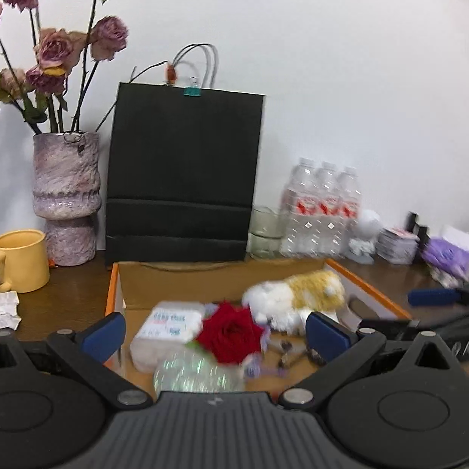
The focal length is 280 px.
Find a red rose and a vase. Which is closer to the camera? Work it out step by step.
Red rose: at (231, 335), depth ~ 23.5 cm
Vase: at (66, 174), depth ~ 40.7 cm
Depths: 23.5 < 40.7
Closer to the camera: red rose
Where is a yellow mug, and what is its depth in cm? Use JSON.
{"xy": [20, 263], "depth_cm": 35.0}
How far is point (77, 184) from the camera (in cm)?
42.3
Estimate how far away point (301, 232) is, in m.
0.62
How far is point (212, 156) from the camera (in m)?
0.46
